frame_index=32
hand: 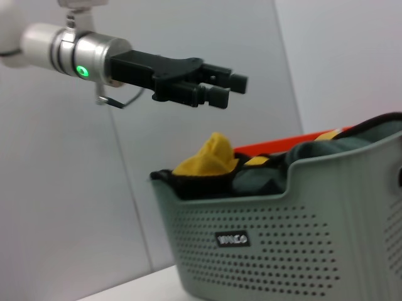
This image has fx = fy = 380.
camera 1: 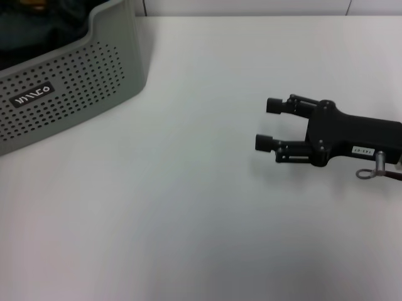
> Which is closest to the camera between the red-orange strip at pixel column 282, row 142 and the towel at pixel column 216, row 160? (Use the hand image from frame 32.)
The towel is in front.
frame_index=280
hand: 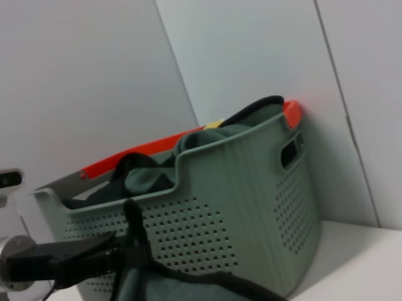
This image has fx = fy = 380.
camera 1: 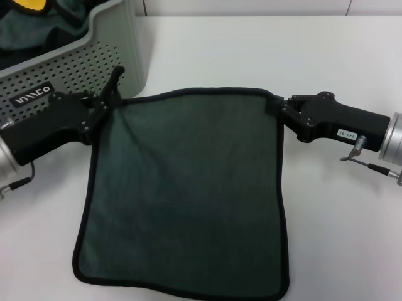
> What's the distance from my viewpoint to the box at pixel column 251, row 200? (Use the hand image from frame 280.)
Roughly 0.402 meters.
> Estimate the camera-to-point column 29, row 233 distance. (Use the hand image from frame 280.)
It's roughly 0.685 meters from the lens.
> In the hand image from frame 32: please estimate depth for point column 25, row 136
The depth is 0.684 meters.
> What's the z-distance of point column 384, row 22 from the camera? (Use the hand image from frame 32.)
0.572 meters or so.
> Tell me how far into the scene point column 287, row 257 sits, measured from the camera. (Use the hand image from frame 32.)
Depth: 0.449 meters.
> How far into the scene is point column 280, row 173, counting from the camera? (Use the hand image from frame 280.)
Approximately 0.434 meters.
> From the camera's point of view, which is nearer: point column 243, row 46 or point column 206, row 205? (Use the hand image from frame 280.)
Closer: point column 206, row 205
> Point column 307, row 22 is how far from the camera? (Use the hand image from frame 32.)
It's about 0.756 meters away.
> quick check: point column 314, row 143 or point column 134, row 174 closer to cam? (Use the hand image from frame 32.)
It looks like point column 314, row 143 is nearer.
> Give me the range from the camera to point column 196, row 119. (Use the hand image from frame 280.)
Maybe 0.881 meters.
